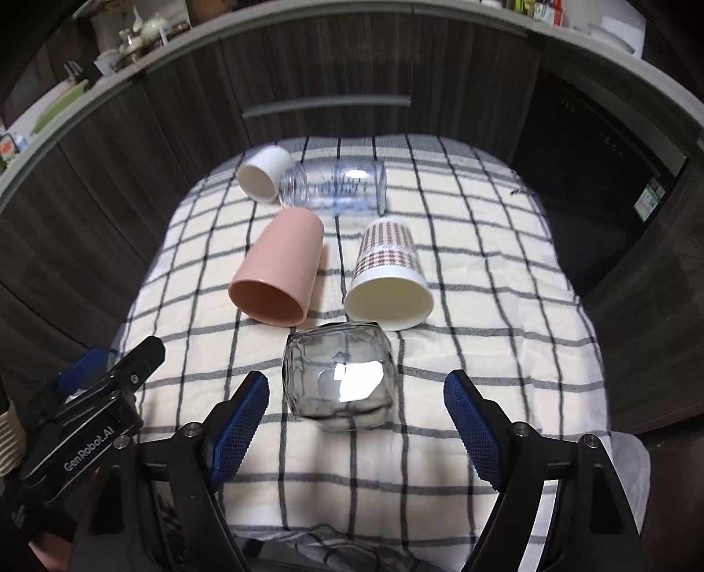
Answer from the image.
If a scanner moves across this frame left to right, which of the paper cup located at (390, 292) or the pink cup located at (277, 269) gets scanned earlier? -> The pink cup.
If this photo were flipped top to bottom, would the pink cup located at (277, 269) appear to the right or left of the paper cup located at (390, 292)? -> Left.
